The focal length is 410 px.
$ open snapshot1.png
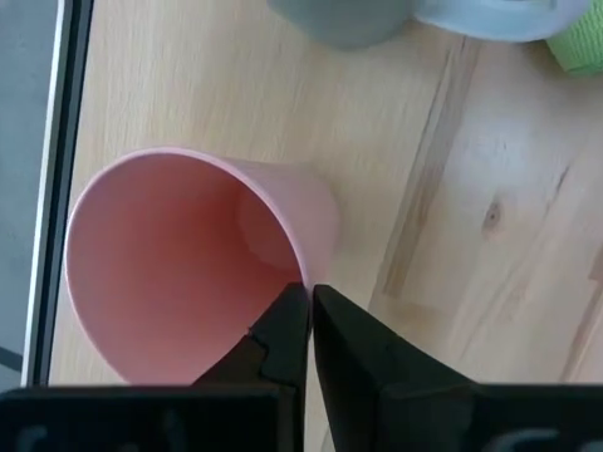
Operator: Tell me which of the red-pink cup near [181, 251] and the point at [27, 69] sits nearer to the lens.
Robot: red-pink cup near [181, 251]
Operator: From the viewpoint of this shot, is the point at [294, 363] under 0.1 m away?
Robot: Yes.
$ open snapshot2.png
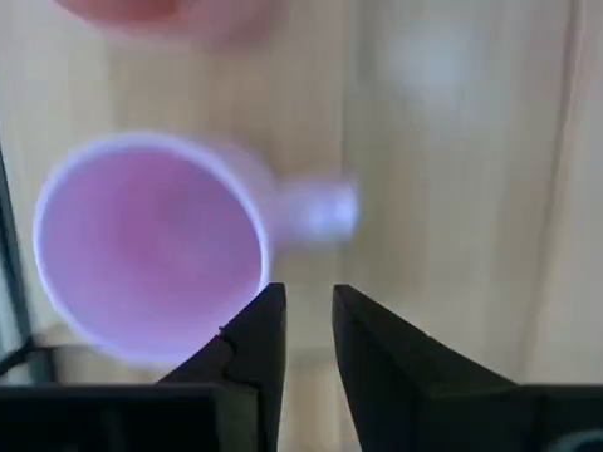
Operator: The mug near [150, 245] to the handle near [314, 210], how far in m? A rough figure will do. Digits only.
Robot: 0.11
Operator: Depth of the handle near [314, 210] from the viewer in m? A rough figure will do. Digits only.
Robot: 0.25
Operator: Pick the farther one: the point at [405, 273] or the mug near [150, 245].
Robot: point at [405, 273]
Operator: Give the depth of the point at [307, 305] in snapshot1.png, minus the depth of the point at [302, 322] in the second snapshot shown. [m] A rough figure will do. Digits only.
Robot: -0.18
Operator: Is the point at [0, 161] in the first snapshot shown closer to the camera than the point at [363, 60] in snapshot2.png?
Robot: No.
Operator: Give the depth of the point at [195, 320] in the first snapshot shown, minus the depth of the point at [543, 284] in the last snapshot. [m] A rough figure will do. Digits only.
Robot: -0.14
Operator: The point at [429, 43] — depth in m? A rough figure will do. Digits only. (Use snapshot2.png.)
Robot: 0.26
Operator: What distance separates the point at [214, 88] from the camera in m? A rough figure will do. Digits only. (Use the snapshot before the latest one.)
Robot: 0.25
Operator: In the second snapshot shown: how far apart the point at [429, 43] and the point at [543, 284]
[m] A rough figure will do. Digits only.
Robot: 0.18
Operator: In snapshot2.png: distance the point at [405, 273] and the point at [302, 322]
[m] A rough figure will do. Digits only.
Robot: 0.08
